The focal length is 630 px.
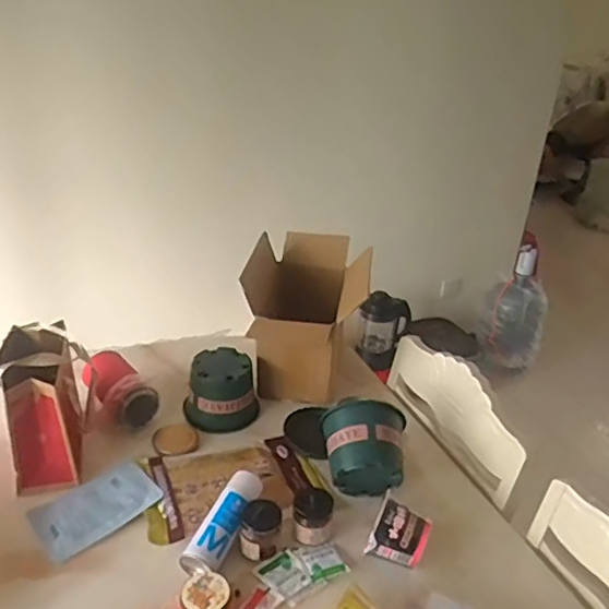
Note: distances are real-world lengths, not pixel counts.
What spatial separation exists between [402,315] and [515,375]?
2.645 feet

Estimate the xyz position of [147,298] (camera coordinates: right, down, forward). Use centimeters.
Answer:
(-58.9, -2.3, 235.2)

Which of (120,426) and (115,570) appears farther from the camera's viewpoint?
(120,426)

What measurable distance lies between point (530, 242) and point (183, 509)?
219.2cm

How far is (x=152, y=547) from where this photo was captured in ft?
2.857

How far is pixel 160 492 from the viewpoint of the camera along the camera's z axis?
964mm

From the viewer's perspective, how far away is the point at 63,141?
190.3 cm

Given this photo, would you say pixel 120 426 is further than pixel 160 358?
No

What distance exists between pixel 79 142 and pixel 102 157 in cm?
8.6

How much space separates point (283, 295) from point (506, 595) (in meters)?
0.707

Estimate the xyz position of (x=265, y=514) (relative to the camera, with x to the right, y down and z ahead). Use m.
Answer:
(-0.055, 0.297, 0.883)

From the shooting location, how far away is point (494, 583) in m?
0.952

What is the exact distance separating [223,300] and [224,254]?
19.3 centimetres

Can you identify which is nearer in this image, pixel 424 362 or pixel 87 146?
pixel 424 362

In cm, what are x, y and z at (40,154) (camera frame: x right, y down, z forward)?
(-79.6, -45.3, 188.8)

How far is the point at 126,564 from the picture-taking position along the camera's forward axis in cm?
84.9

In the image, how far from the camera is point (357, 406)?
1.005 metres

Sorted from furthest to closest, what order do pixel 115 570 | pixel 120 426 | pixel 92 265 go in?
1. pixel 92 265
2. pixel 120 426
3. pixel 115 570

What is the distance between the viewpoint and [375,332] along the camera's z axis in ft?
7.804

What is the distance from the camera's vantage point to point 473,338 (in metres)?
2.734

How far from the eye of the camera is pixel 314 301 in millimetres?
1345

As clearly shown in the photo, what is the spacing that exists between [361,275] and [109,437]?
21.61 inches

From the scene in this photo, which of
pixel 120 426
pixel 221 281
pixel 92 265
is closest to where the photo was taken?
pixel 120 426
